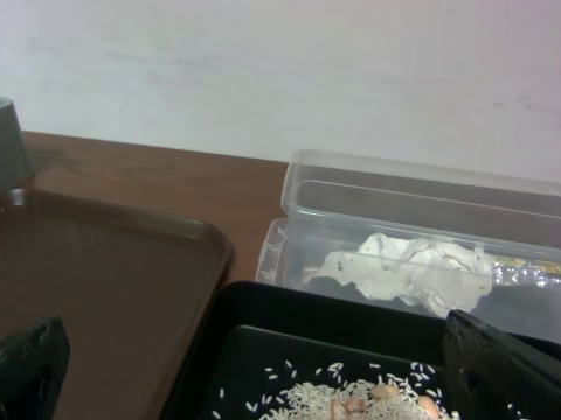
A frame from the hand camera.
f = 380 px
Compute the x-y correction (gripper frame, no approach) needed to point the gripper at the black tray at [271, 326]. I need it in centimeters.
Right: 1.9 cm, down: 14.6 cm.

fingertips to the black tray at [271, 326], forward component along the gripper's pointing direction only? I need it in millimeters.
Roughly 171 mm.

